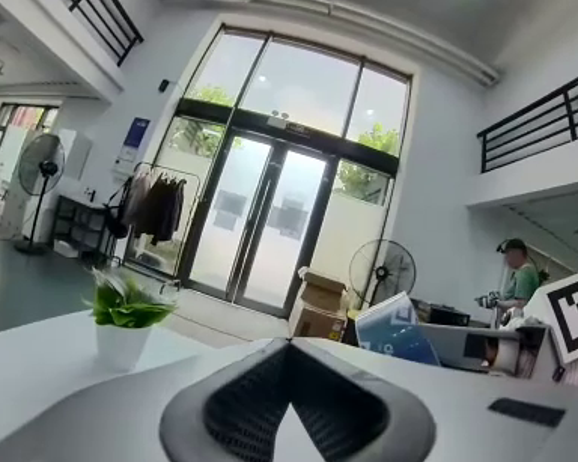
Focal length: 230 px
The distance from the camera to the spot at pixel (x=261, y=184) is 308 cm.
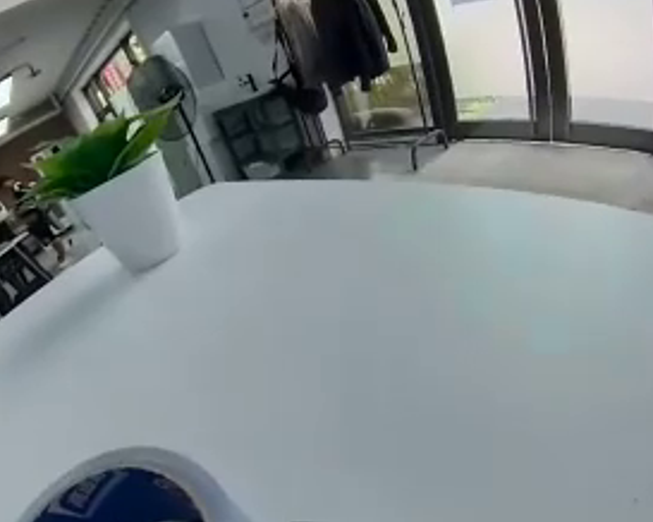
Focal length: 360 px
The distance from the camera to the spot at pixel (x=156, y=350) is 22 cm.
